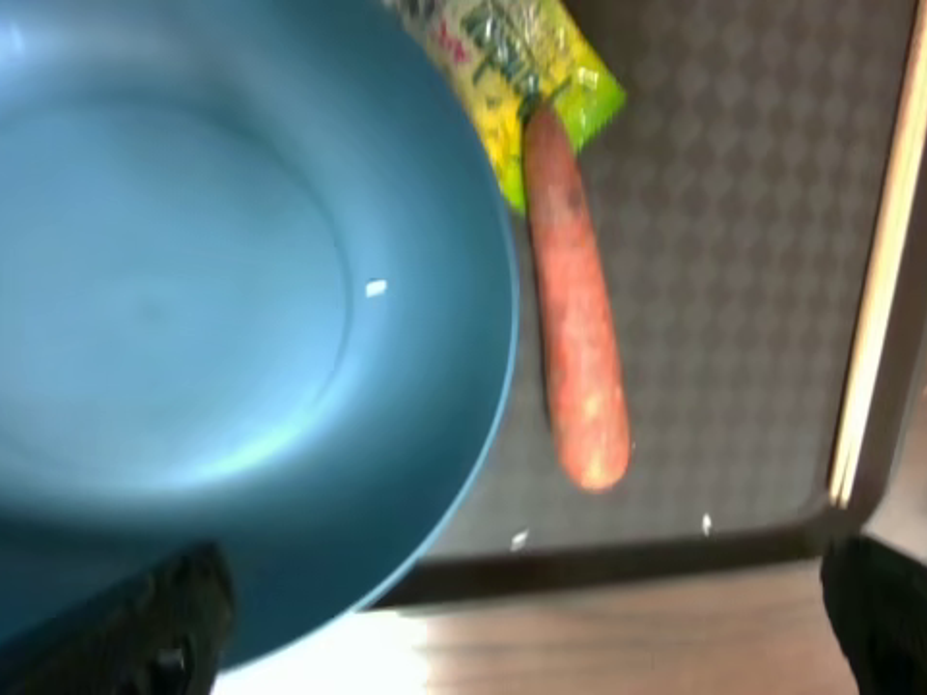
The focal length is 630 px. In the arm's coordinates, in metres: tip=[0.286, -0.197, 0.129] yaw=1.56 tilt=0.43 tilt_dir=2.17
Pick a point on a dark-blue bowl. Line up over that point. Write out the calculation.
Dark-blue bowl: pixel (213, 288)
Where the gripper would land: (392, 378)
Error right in the image ≈ -0.051 m
Error up in the image ≈ 0.029 m
Image right, in the arm's axes = (cos(yaw), sin(yaw)) = (cos(1.56), sin(1.56)) = (0.011, 1.000)
Image up, in the arm's axes = (-sin(yaw), cos(yaw)) = (-1.000, 0.011)
Move = error right × image right + error up × image up = -0.051 × (0.011, 1.000) + 0.029 × (-1.000, 0.011) = (-0.030, -0.051) m
Target = tip + move = (0.286, -0.197) + (-0.030, -0.051) = (0.256, -0.248) m
Length of the move = √((-0.030)² + (-0.051)²) = 0.059 m
Lined up before the move (within 0.02 m)? 0.059 ≥ 0.02, so no
